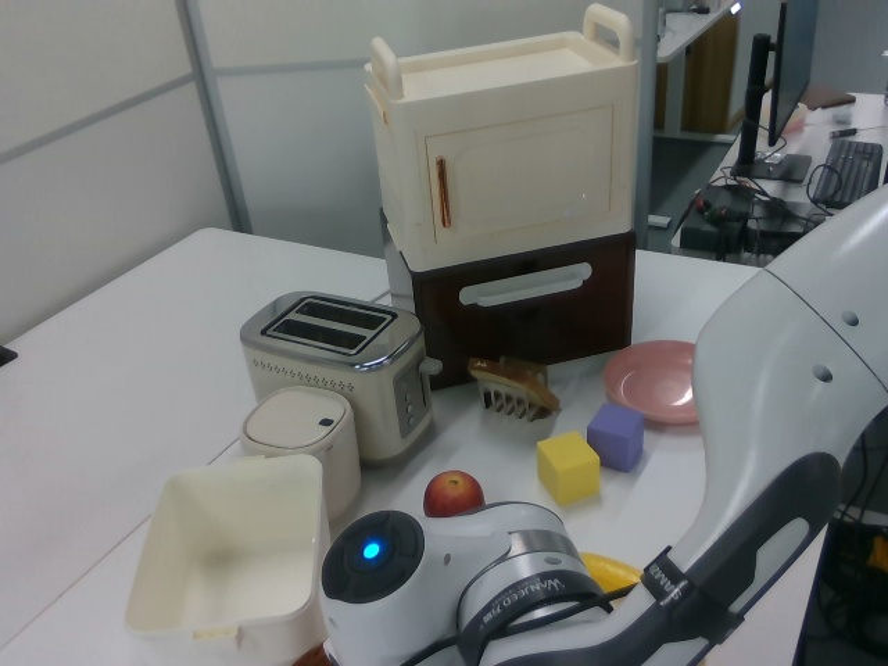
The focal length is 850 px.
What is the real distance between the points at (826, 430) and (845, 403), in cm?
2.0
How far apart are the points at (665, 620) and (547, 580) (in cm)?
8.3
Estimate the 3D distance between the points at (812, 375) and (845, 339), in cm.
2.7
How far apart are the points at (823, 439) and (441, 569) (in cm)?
23.6
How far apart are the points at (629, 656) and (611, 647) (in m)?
0.01
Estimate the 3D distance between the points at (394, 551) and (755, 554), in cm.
20.9
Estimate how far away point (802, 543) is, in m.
0.48
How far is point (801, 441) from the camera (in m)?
0.47
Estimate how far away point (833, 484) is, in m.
0.47
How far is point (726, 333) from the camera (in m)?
0.51
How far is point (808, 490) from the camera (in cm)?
46.4
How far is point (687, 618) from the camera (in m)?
0.47
